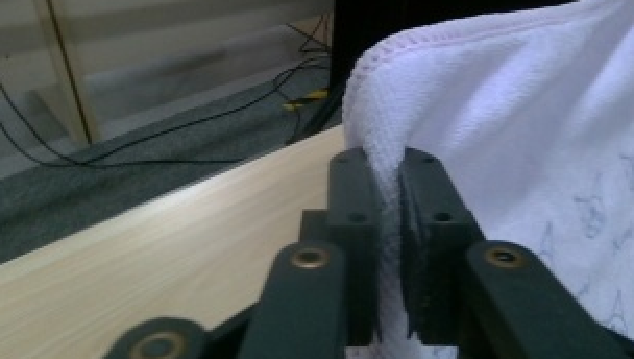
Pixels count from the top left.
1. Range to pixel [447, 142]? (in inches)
5.7
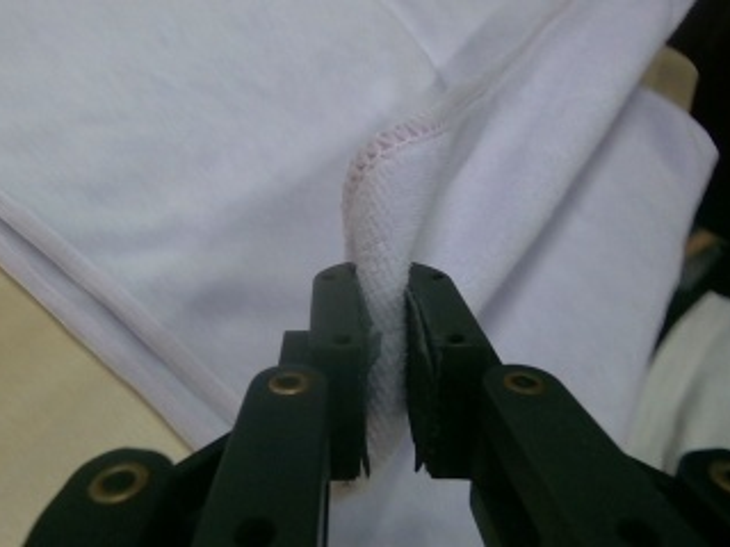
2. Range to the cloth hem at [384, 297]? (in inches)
4.2
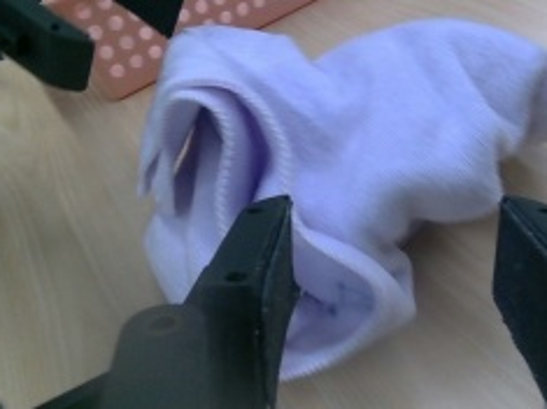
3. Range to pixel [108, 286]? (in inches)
10.7
